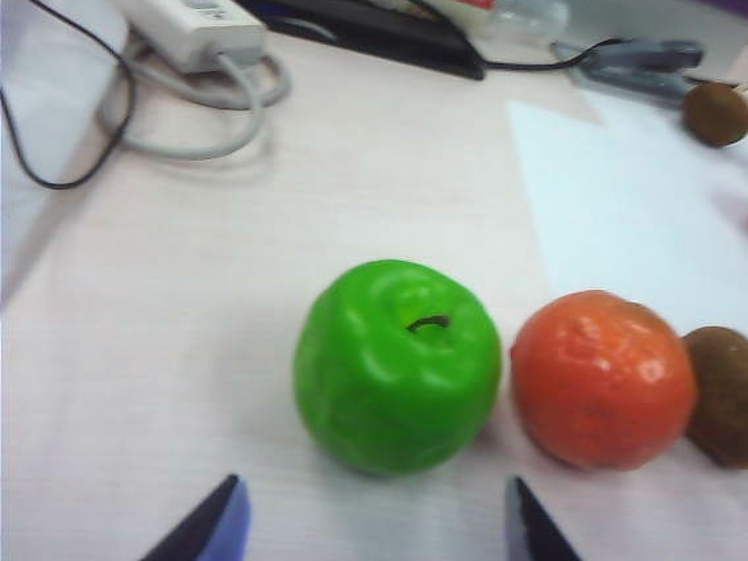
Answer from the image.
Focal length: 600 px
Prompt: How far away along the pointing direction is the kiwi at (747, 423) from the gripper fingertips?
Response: 13.9 centimetres

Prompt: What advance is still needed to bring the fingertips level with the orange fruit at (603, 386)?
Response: 11.2 centimetres

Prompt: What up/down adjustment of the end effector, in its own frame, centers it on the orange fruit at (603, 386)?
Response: down by 8.0 centimetres

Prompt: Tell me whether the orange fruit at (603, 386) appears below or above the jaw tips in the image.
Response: above

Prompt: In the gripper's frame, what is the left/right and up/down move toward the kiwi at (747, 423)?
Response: right by 15.3 centimetres, down by 12.6 centimetres

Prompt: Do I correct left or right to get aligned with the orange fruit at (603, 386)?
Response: right

